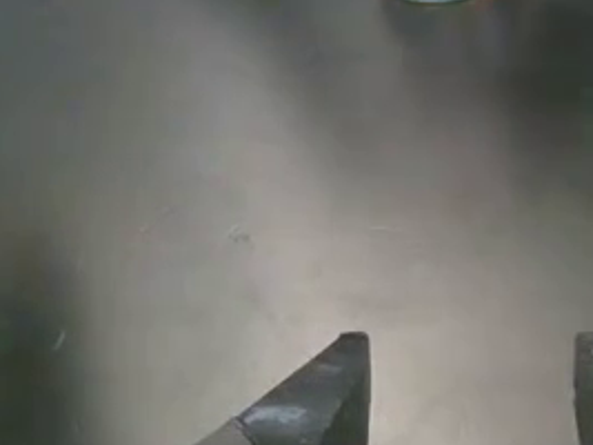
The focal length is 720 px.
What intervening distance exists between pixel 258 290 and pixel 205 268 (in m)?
0.031

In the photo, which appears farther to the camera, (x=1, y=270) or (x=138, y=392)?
(x=1, y=270)

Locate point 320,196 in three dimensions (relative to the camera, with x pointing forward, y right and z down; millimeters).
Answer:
(340, 13, -12)

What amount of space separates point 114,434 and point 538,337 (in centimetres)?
17.9

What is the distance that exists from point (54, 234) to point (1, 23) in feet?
0.581

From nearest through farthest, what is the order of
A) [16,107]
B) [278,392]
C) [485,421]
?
[278,392] < [485,421] < [16,107]

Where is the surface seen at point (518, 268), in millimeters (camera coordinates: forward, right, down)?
(290, 93, 19)

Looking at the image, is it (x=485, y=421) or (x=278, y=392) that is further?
(x=485, y=421)

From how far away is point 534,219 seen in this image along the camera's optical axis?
0.299m

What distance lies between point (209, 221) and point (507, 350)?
0.155 meters

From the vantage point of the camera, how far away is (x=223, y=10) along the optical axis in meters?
0.430

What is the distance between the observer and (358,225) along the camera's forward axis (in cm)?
32.5

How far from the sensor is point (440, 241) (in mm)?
308

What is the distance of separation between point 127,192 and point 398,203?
141 mm

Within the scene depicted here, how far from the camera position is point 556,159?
31.0 centimetres

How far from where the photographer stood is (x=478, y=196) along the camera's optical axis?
1.027ft

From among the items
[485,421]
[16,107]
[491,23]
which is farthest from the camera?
[16,107]

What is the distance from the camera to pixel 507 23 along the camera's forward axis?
36.0 cm

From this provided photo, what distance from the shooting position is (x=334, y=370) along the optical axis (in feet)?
0.292

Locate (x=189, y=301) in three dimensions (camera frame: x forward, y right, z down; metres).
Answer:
(0.333, -0.046, 0.036)

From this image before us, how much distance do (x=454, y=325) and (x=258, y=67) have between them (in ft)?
0.610

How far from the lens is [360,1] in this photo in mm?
400

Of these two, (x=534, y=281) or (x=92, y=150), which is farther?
(x=92, y=150)
